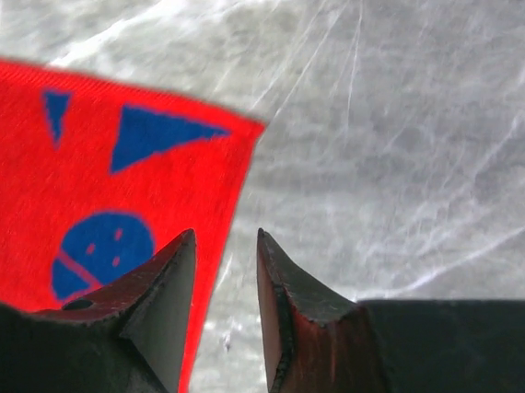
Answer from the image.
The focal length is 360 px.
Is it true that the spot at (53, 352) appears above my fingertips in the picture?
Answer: no
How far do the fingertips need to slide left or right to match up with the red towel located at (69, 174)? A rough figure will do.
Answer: left 8 centimeters
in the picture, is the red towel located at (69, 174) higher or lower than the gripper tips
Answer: higher
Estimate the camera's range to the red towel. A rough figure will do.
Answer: 18 centimeters
